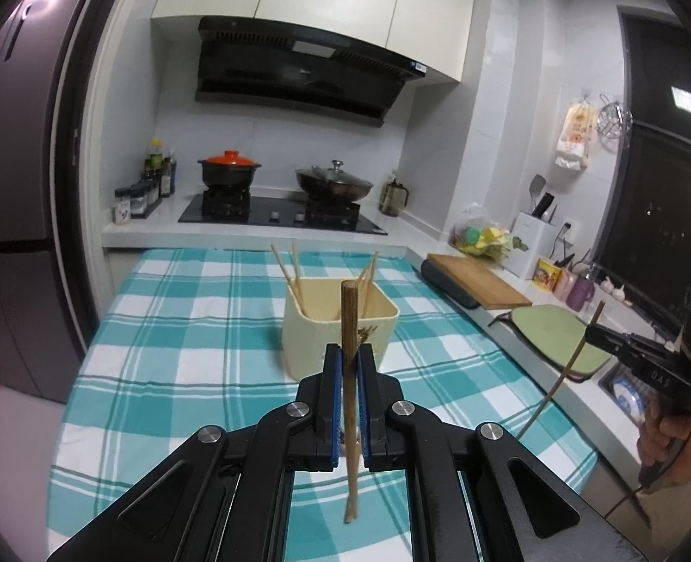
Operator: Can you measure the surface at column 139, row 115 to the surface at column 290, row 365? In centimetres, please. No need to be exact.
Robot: 105 cm.
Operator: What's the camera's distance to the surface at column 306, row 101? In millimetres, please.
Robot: 1060 mm.
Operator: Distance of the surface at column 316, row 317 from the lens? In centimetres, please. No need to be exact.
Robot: 52 cm.
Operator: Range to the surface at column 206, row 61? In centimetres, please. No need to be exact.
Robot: 76 cm.
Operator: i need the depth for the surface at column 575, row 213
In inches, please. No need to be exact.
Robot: 33 in.
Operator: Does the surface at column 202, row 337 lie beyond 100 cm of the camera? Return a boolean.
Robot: False
